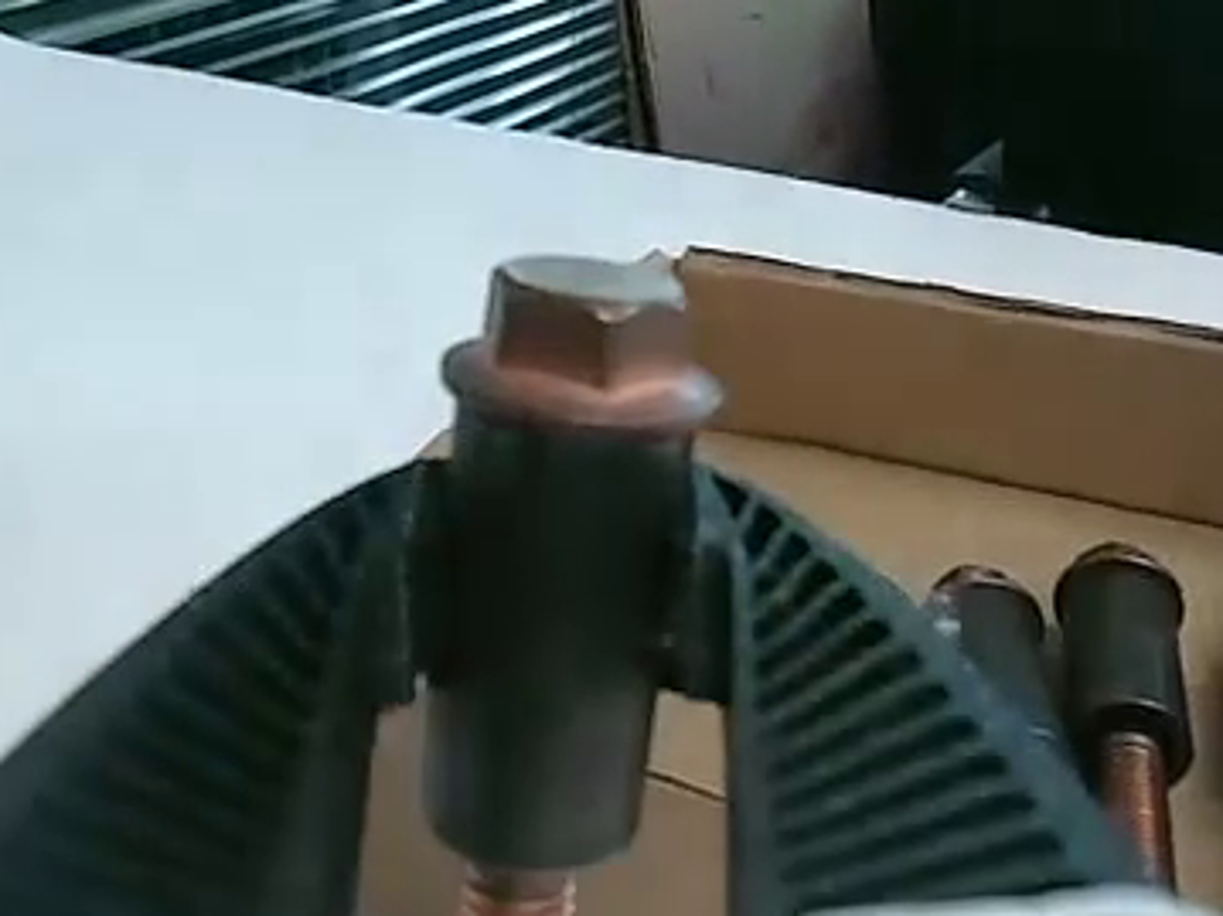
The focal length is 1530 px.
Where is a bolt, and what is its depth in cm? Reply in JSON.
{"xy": [1115, 604], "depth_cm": 24.6}
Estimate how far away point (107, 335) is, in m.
0.423
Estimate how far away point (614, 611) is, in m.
0.117
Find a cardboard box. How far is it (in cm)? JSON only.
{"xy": [941, 427], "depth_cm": 31.4}
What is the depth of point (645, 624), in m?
0.118
